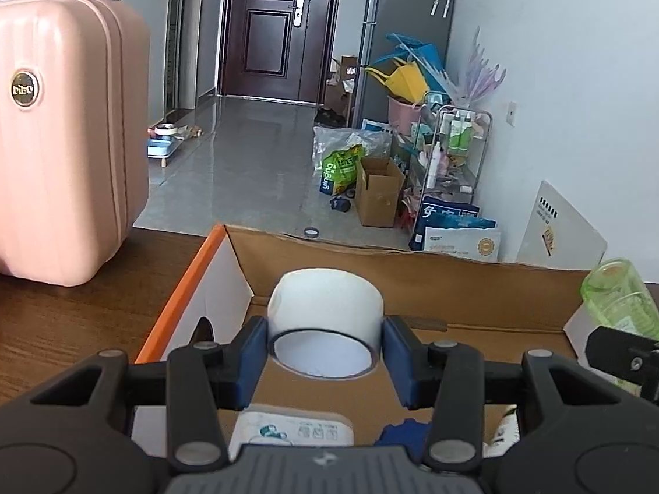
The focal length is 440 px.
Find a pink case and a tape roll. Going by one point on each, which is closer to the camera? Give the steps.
Pink case: pixel (39, 190), depth ~ 26.7 cm
Tape roll: pixel (324, 313), depth ~ 14.2 cm
Depths: 14.2 < 26.7
Closer: tape roll
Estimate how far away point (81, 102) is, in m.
0.25
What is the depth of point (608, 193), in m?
0.95
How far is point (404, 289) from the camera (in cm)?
33.6
